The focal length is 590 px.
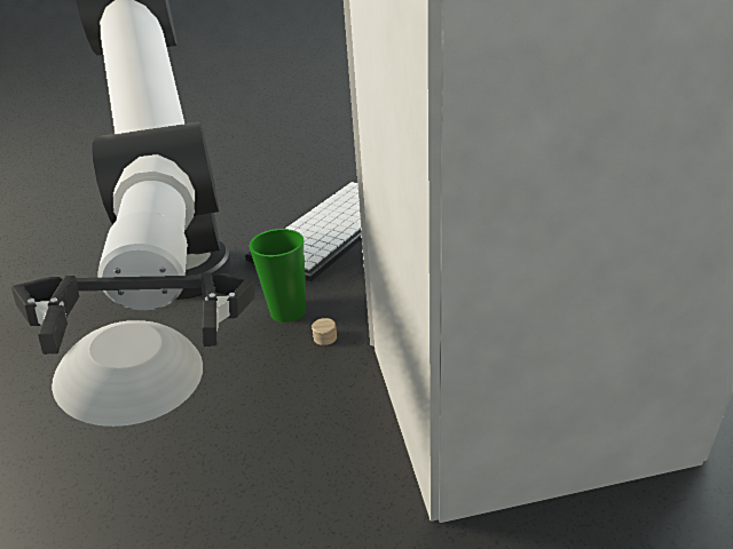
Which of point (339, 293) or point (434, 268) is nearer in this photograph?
point (434, 268)

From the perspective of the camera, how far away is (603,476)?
55.3 cm

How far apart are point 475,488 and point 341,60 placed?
1731 mm

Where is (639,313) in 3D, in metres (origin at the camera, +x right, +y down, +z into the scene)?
(0.206, 0.030, 0.448)

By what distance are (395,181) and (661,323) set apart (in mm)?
232

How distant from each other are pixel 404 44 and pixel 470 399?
0.868ft

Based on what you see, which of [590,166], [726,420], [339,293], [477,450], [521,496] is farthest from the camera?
[339,293]

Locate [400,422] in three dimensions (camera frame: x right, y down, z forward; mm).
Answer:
(36, 158, 632)

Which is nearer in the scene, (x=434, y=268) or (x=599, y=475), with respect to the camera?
(x=434, y=268)

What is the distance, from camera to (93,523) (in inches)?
22.23

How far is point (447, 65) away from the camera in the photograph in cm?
31.8

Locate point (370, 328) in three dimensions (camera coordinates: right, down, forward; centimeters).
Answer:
(0.5, 6.7, 73.5)

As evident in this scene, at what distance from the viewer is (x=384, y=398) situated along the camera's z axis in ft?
2.219

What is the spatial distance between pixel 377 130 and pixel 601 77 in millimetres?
199

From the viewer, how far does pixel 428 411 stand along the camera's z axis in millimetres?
469

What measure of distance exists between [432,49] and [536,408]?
302 mm

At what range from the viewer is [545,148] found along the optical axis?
0.357 metres

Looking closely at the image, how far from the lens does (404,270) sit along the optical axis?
47.4 centimetres

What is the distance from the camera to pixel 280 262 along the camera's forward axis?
2.437ft

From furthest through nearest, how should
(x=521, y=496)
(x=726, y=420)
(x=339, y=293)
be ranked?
(x=339, y=293) > (x=726, y=420) > (x=521, y=496)

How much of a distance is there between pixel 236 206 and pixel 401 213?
72.0 centimetres

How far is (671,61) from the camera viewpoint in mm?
342
